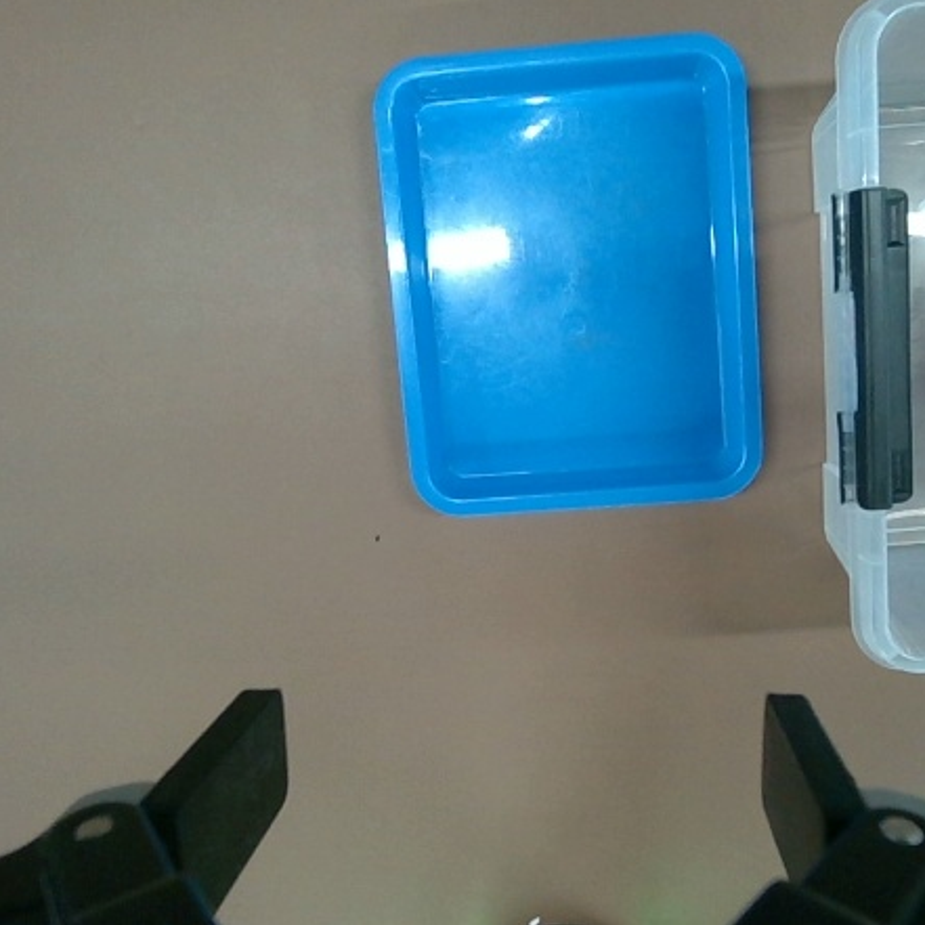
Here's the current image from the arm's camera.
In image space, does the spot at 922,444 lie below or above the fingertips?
above
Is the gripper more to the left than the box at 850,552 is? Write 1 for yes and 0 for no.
1
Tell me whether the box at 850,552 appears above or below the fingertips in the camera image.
above
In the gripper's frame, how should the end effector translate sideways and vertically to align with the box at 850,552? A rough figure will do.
right by 0.18 metres; down by 0.04 metres
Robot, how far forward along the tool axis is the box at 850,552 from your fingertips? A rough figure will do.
0.33 metres
